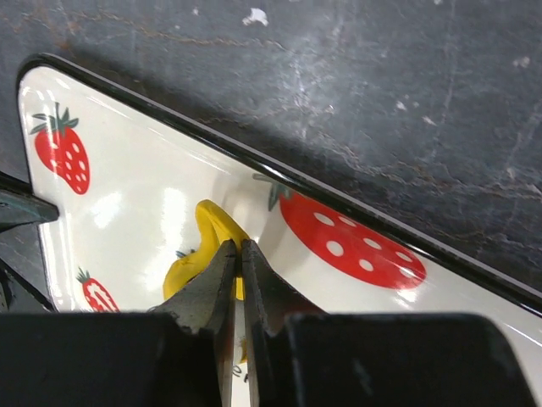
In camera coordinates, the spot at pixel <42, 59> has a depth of 0.20m.
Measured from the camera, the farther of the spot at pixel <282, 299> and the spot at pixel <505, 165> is the spot at pixel <505, 165>.
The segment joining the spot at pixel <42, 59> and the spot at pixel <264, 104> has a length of 0.14m.
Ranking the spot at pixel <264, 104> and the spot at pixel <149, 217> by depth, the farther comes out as the spot at pixel <149, 217>.
